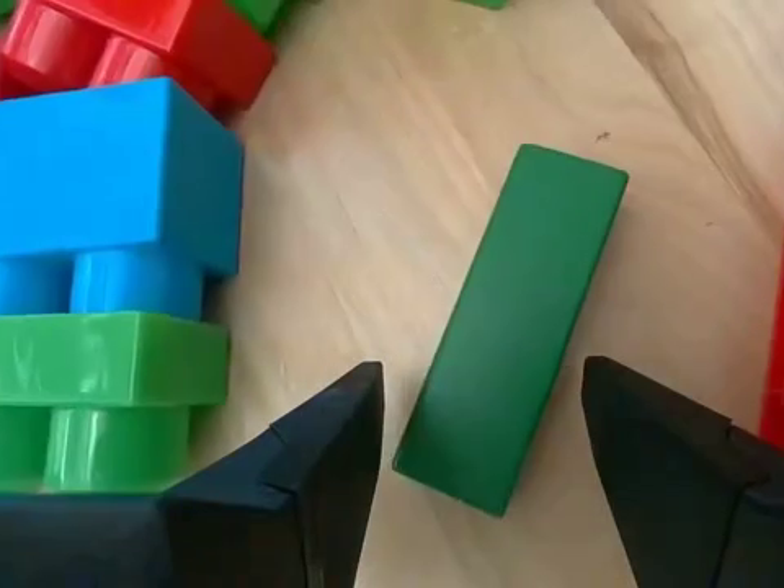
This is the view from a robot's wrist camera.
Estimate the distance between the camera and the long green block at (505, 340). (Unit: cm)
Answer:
That's 10.7 centimeters.
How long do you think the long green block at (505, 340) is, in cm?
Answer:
Roughly 7.3 centimeters at its longest.
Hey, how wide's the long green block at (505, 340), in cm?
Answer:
My estimate is 2.4 centimeters.
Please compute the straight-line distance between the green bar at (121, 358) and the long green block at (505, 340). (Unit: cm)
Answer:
roughly 7.6 centimeters
